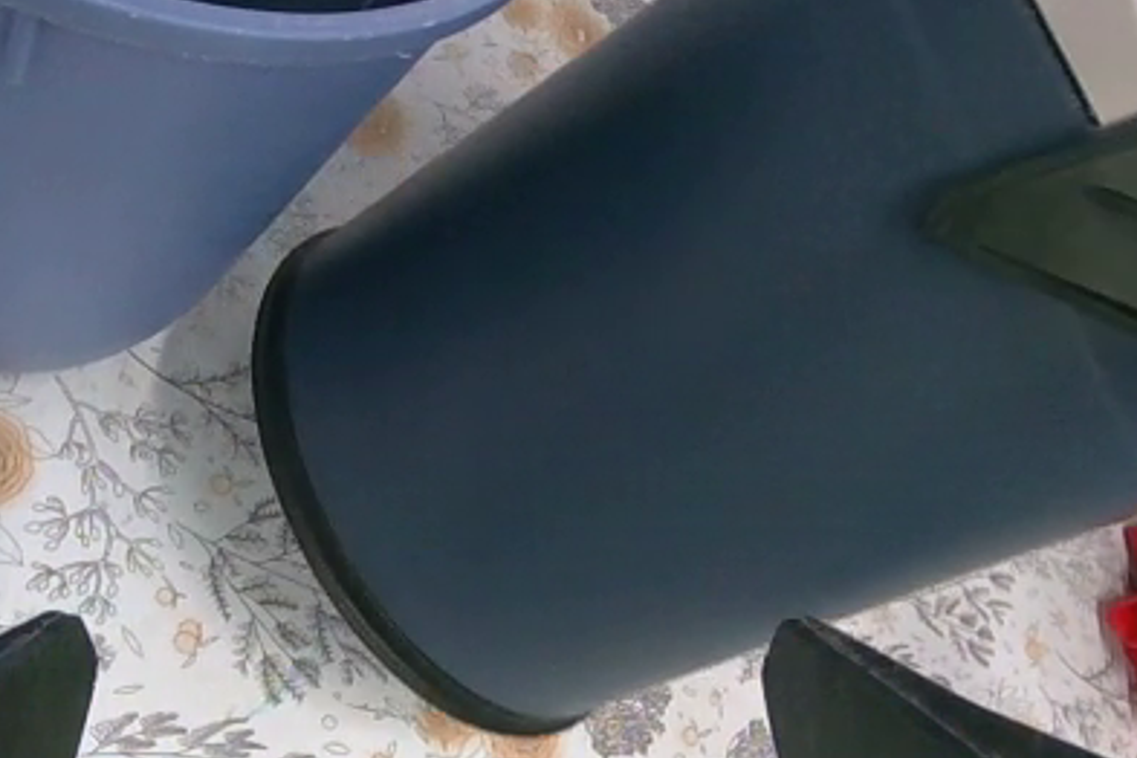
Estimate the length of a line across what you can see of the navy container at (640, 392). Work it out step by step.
Real size ≈ 18.9 cm
Edge pixels: (564, 72), (841, 612)
Apparent size = √((841 - 564)² + (612 - 72)²) = 607 px
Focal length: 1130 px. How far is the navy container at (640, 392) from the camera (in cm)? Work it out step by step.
Distance = focal length × real size / apparent size = 1130 × 18.9 / 607 = 35.2 cm
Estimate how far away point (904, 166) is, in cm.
26.8
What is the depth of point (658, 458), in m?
0.328
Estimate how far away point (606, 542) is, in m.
0.351
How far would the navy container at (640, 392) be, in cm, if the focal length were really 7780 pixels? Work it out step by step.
Distance = focal length × real size / apparent size = 7780 × 18.9 / 607 = 242.2 cm
